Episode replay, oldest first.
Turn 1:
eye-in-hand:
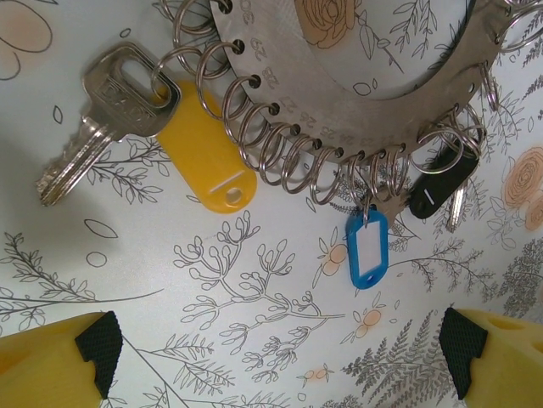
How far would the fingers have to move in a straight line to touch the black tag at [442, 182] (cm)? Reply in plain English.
It measures 11.8 cm.
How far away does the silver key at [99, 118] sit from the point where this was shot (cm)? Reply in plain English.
Maybe 9.5 cm.
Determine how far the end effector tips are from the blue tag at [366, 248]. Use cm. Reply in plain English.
Approximately 8.0 cm.
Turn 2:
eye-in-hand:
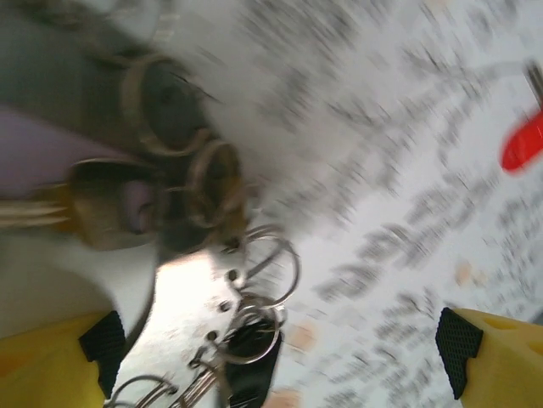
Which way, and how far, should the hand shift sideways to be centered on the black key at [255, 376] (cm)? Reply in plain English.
It's 0.9 cm left.
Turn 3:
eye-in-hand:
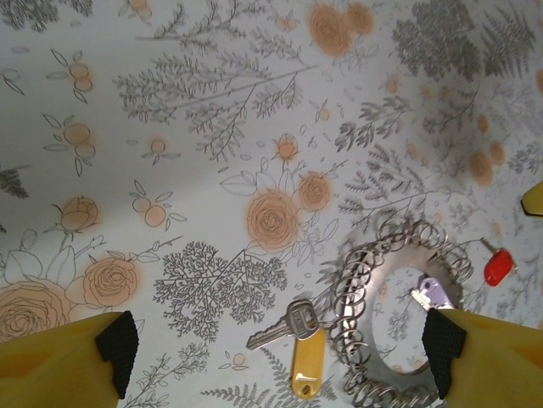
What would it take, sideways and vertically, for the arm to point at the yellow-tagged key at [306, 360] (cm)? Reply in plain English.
Shift it 2.0 cm right and 12.0 cm down.
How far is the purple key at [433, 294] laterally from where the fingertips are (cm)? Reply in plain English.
My estimate is 13.7 cm right.
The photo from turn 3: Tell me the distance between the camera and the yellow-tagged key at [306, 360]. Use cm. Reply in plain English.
Estimated at 22.3 cm.
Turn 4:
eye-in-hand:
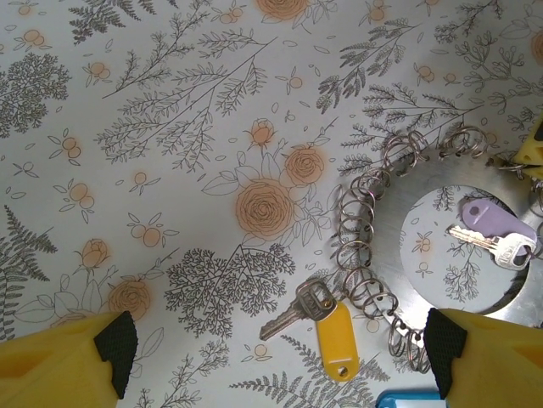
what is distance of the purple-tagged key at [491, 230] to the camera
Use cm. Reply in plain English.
Approximately 22.4 cm.
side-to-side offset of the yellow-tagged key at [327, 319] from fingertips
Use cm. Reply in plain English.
From here, 3.2 cm right.
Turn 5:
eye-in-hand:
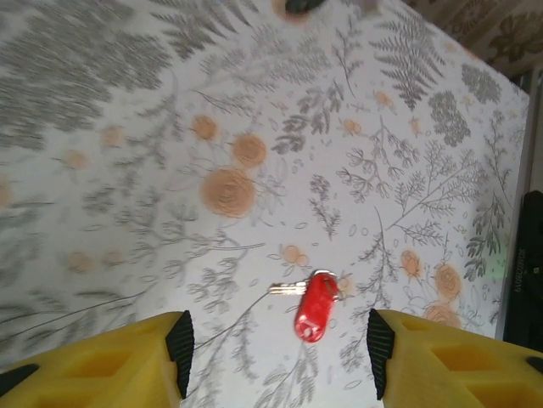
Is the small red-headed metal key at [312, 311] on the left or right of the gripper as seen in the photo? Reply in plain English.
My answer: right.
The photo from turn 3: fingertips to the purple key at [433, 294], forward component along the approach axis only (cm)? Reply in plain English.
15.6 cm forward.
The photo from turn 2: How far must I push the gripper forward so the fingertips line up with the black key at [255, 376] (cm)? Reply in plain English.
The black key at [255, 376]: 1.5 cm.
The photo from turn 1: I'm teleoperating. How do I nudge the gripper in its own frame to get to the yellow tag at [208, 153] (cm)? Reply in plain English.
Looks like 2.4 cm left, 3.9 cm up and 3.8 cm forward.
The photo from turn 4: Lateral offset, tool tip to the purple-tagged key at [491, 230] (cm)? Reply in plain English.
Just about 14.7 cm right.
